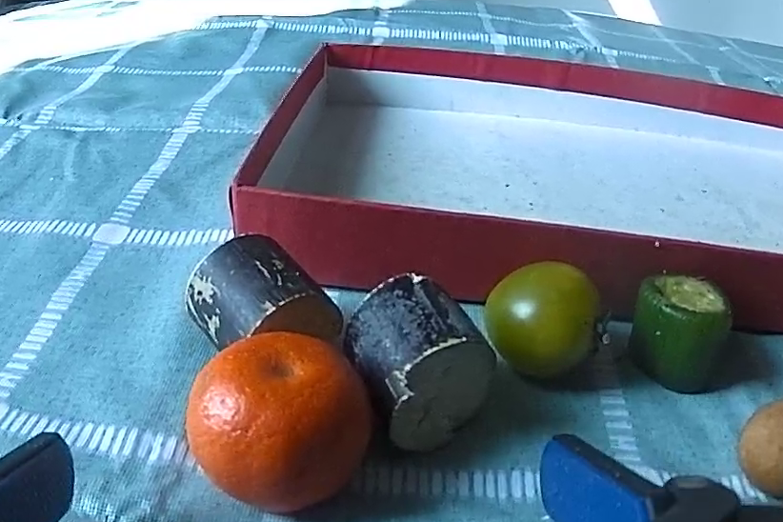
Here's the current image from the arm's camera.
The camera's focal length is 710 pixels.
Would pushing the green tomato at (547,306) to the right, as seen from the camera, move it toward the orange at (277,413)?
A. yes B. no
B

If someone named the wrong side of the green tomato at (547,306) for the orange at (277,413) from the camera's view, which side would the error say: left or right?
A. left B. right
B

